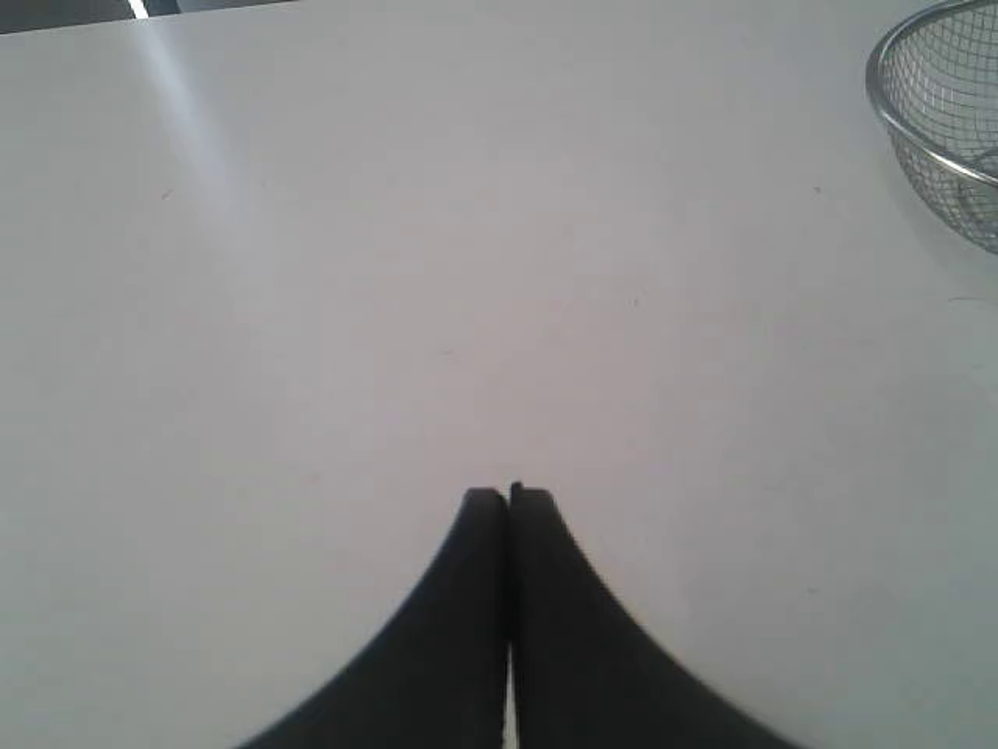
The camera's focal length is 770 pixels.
gripper-frame vertical shift to the basket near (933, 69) (millimetres; positive means up) = 62
the basket approach-axis distance ahead of gripper (millimetres) = 306
the basket lateral displacement relative to the gripper (millimetres; positive means right) = 214
